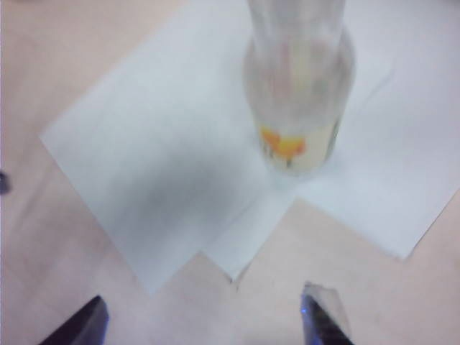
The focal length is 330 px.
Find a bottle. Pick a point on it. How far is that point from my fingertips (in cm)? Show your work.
Where the fingertips would meet: pixel (203, 298), depth ≈ 9.6 cm
Bottle: pixel (299, 85), depth ≈ 16.6 cm
Ahead = object depth − fingertip depth = 16.6 − 9.6 = 7.0 cm
Right of the fingertips ≈ 4.2 cm
Down from the fingertips ≈ -8.0 cm
Distance = √(ahead² + right² + down²) = √(7.0² + 4.2² + (-8.0)²) = 11.4 cm
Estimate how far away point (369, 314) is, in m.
0.265
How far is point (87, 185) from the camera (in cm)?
33.3
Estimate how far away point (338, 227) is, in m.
0.284
